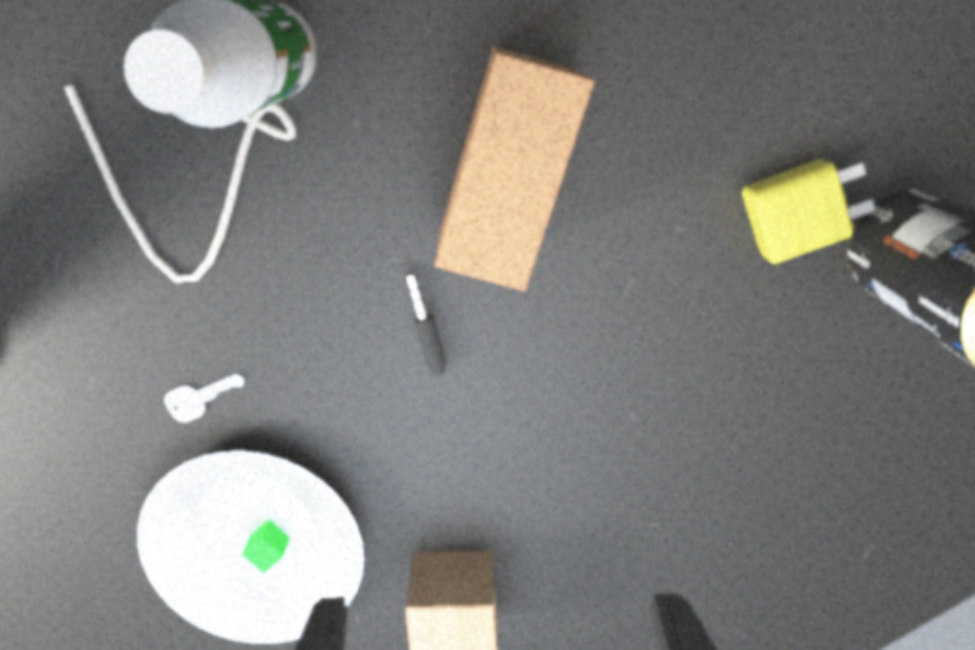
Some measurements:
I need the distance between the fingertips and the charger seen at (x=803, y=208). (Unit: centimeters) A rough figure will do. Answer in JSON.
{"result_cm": 38}
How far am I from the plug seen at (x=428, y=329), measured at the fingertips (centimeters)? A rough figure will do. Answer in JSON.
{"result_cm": 36}
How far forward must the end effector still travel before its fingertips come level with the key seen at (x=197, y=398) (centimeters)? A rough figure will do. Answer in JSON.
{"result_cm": 31}
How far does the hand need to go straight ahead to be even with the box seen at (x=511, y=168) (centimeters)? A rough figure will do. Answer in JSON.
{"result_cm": 28}
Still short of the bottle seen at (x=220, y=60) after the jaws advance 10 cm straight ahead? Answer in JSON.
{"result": true}
